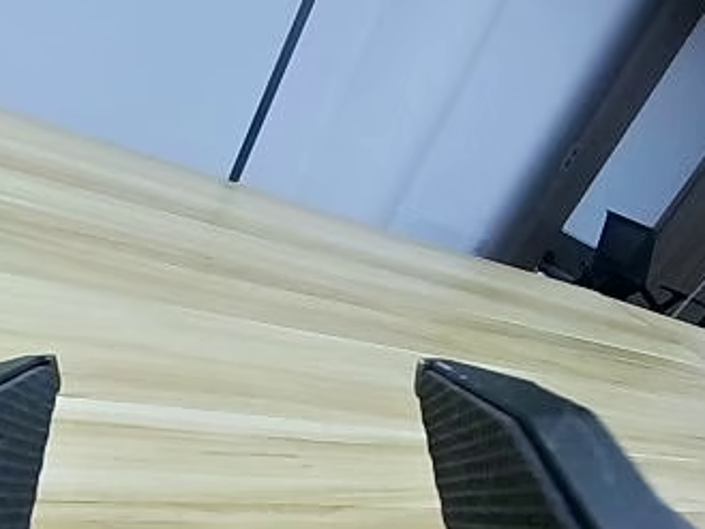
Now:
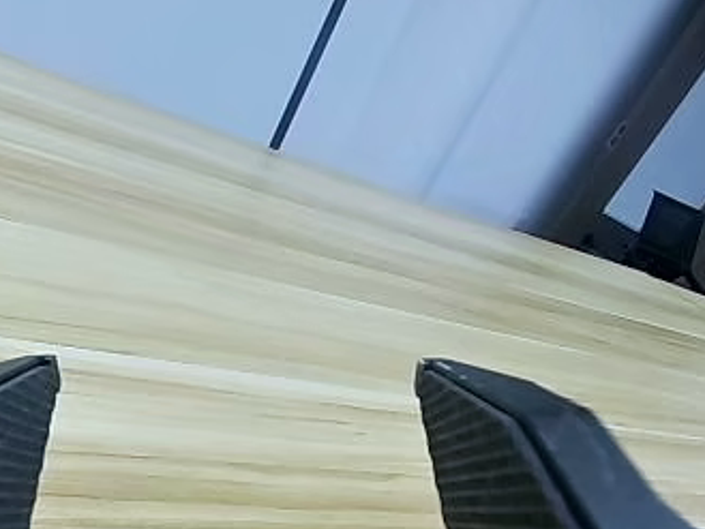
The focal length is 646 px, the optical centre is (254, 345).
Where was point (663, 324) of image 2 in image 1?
[613, 342]
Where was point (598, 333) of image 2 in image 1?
[549, 354]
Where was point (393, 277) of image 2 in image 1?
[346, 306]
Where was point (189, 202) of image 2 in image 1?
[143, 238]
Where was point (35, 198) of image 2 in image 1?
out of view
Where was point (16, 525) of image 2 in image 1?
on the gripper
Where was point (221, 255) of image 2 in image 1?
[174, 292]
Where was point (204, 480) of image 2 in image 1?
[148, 522]
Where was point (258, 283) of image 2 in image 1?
[210, 318]
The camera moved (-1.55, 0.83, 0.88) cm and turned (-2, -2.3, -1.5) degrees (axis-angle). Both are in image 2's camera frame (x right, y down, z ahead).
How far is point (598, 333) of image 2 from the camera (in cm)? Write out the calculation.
Match in image 1: (549, 354)
Lens distortion: small
With the camera's turn undone = (549, 354) rotated by (2, 2.3, 1.5) degrees = (581, 340)
Disparity in x = 581 - 598 = -17 px
Pixels from centre = 581 - 254 = 327 px
Depth = (focal length * move right - pixels from centre * move ahead) / disparity = (646 * (-1.55) - 327 * 0.88) / (-17) = (-1001.3 - 287.76) / (-17) = -1289.06 / (-17) = 75.8 cm
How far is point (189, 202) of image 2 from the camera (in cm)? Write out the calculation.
Match in image 1: (143, 238)
Lens distortion: small
With the camera's turn undone = (143, 238) rotated by (2, 2.3, 1.5) degrees = (172, 213)
Disparity in x = 172 - 189 = -17 px
Pixels from centre = 172 - 254 = -82 px
Depth = (focal length * move right - pixels from centre * move ahead) / disparity = (646 * (-1.55) - (-82) * 0.88) / (-17) = (-1001.3 - (-72.16)) / (-17) = -929.14 / (-17) = 54.7 cm
